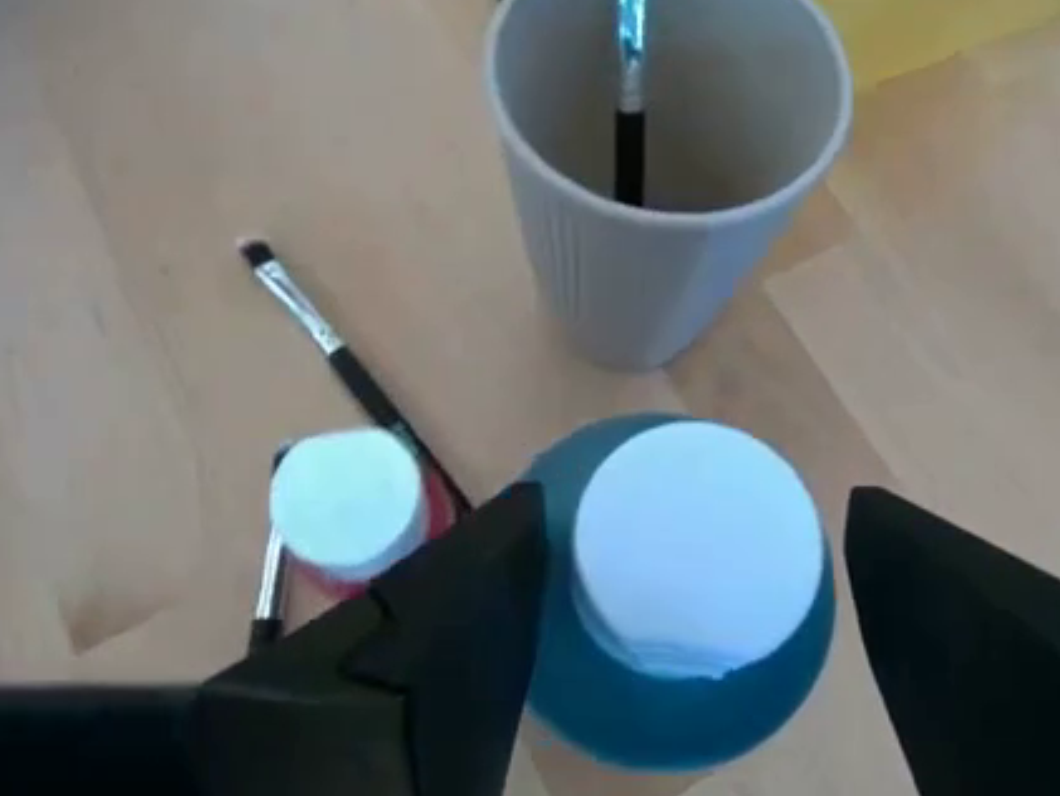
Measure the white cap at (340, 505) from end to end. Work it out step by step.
Actual span ≈ 2.7 cm
Endpoints: (270, 505), (426, 505)
Apparent span = 426 − 270 = 156 px
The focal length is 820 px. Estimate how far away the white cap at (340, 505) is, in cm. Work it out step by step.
Distance = focal length × actual span / apparent span = 820 × 2.7 / 156 = 14.2 cm
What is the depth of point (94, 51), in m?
0.297
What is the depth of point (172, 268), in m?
0.268
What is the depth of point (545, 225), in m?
0.191
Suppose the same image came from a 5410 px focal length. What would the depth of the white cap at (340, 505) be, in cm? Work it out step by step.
Distance = focal length × actual span / apparent span = 5410 × 2.7 / 156 = 93.6 cm
